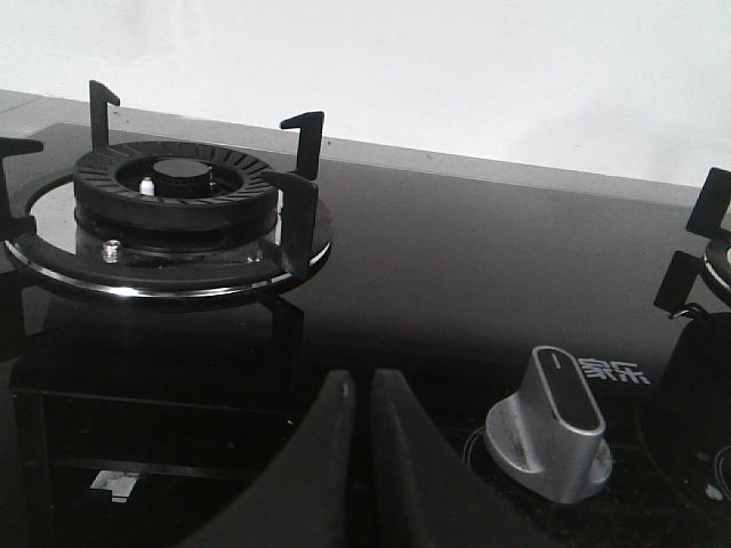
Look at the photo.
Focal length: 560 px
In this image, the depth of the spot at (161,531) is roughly 6 inches.
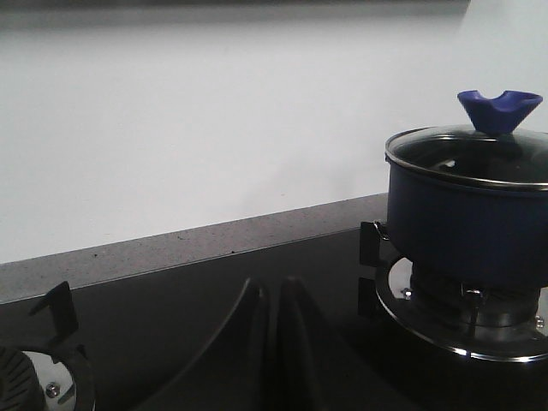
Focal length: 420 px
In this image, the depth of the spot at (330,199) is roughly 25 inches.
